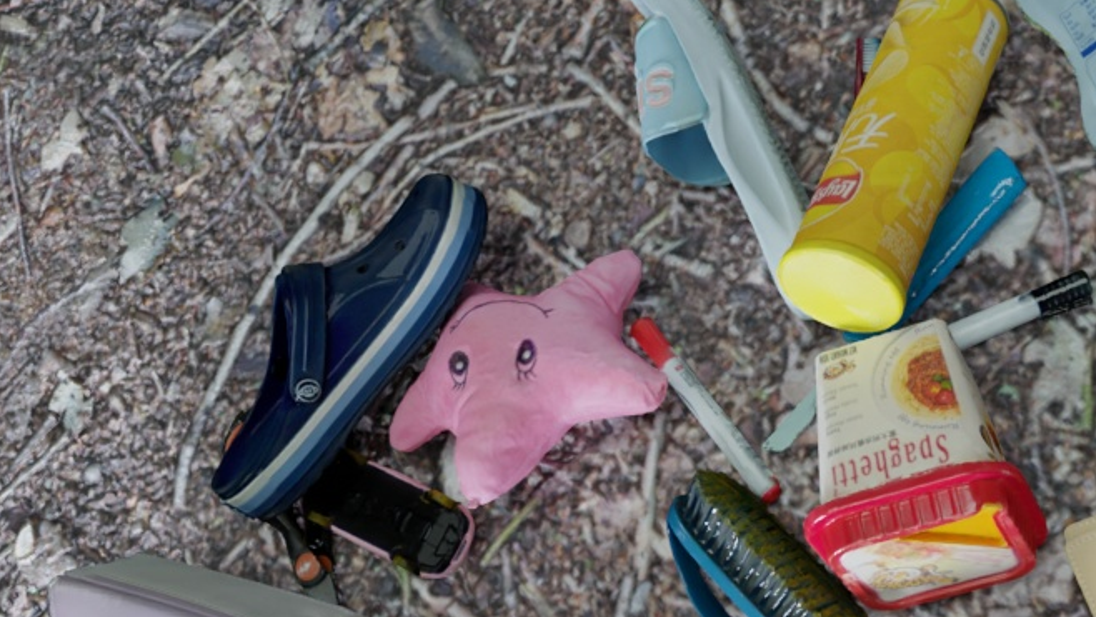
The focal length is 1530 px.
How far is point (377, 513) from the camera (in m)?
0.95
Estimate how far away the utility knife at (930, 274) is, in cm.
89.9
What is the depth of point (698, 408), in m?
0.92
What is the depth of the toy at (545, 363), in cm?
93.1
